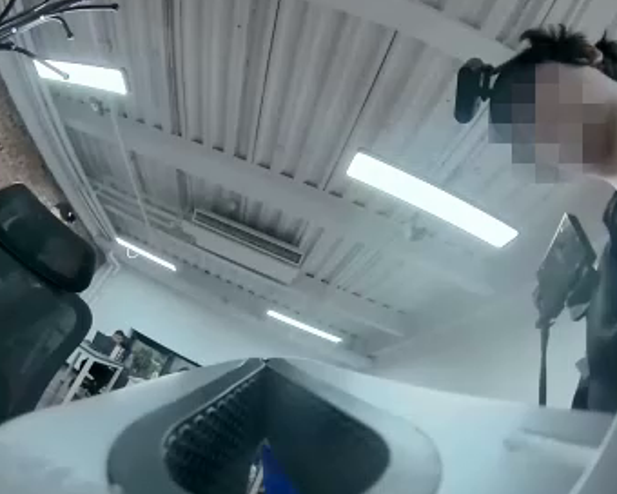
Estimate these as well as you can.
foreground pick, pixel column 138, row 164 vs pixel column 60, row 333: pixel column 60, row 333
sensor-to-pixel column 191, row 93 distance (m): 1.97
distance from camera to pixel column 167, row 66 (m): 1.77
